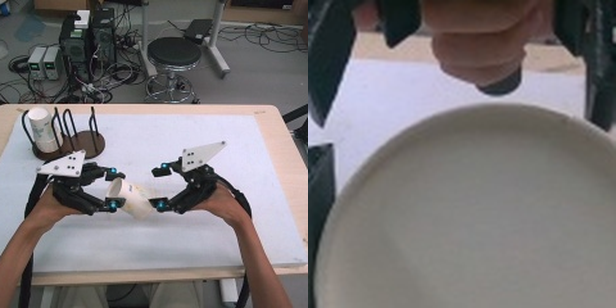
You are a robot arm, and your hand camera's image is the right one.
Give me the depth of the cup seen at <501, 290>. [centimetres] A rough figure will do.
Looks like 9 centimetres.
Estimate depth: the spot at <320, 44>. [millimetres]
Somewhere near 170 millimetres.
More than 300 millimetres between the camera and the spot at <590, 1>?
nope
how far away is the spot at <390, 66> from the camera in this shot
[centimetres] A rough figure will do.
That's 55 centimetres.
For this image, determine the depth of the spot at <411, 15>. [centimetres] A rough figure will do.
That's 23 centimetres.
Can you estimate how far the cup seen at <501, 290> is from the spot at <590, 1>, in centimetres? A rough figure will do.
Straight line: 12 centimetres.
